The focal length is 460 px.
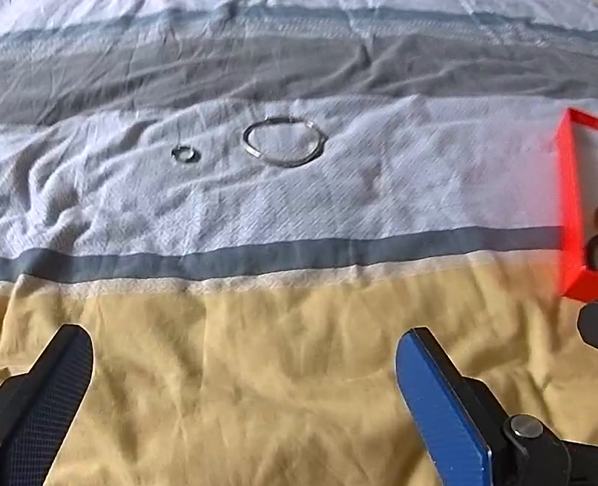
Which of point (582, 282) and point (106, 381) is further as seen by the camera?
point (582, 282)

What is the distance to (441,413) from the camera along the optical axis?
95mm

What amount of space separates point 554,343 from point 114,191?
357mm

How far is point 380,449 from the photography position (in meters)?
0.226

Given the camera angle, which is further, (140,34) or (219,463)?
(140,34)

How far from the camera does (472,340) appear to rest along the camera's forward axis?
28.3 cm

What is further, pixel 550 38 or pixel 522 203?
pixel 550 38

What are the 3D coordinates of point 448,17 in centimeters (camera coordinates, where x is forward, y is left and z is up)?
(62.1, -24.0, 34.0)

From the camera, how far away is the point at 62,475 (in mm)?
206

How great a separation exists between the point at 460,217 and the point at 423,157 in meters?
0.073

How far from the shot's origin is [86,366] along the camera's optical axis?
111 mm

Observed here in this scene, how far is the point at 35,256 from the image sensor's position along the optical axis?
30.1 cm

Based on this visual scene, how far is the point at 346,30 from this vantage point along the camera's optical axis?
56.6 centimetres

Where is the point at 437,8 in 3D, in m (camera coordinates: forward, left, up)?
(0.642, -0.232, 0.367)

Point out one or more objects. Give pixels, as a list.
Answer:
- small ring (185, 154)
- silver bangle (281, 143)

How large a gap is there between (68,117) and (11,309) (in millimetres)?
229

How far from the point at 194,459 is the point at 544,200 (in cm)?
35.0

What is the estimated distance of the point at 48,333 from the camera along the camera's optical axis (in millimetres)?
262
